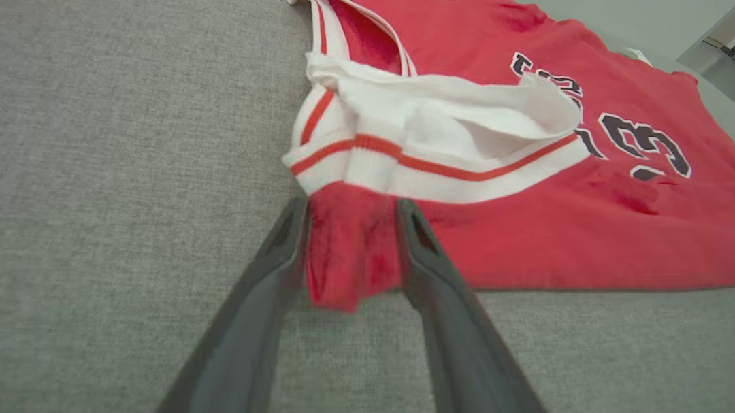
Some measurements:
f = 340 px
Depth to the spot at (476, 105), please. (Unit: centimeters) Digits only. 15.0
Quick one: depth of the spot at (673, 16) in centimeters? Digits only. 83.2
does the spot at (307, 386) exceed 4cm in distance from the camera yep
I'd like the distance from the camera to the spot at (582, 273). (Unit: centimeters) Digits only. 15.8
What depth does the camera see the spot at (73, 294) at in centimeters? Digits only. 9.0
